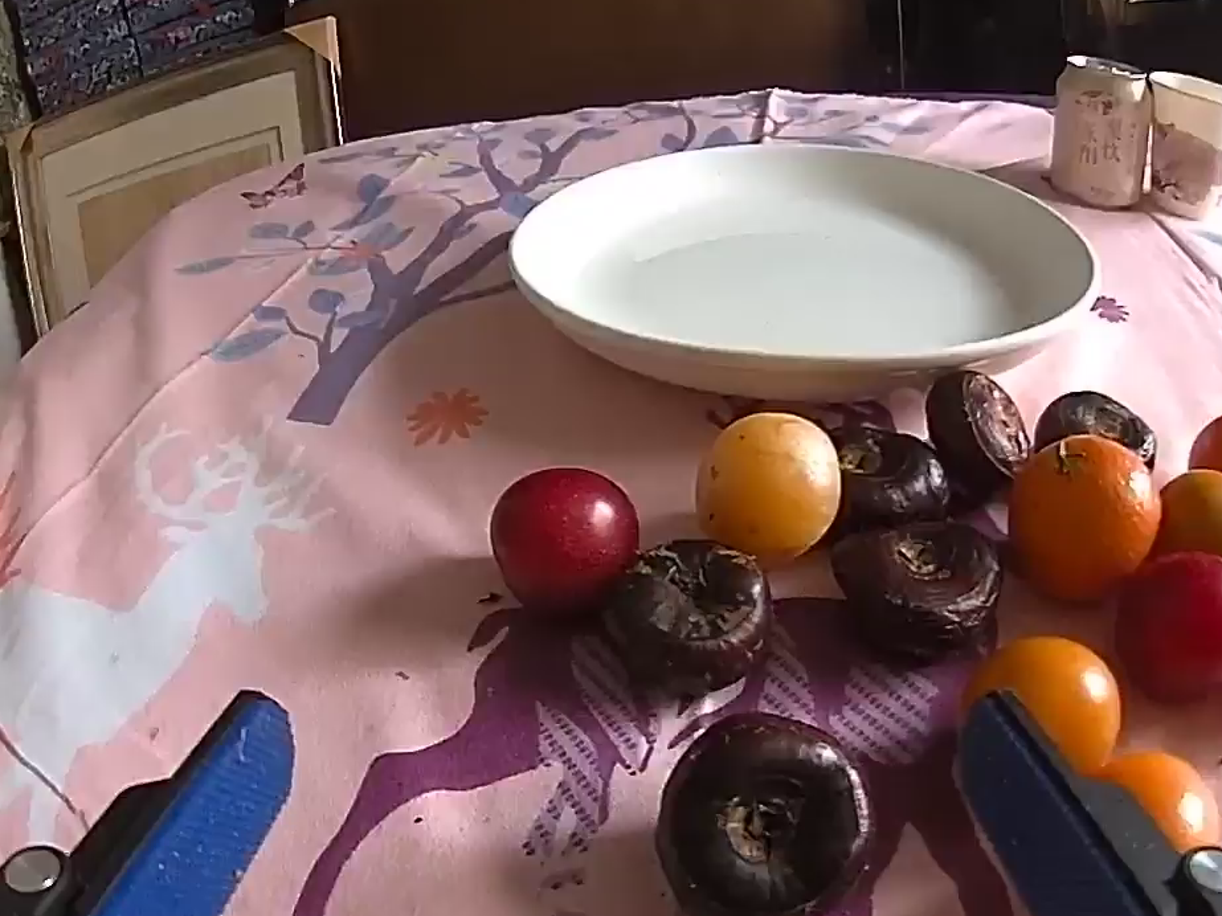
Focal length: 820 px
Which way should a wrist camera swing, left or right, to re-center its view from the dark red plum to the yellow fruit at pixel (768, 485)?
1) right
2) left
1
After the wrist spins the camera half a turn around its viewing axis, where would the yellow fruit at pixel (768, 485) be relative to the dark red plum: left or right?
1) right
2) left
2
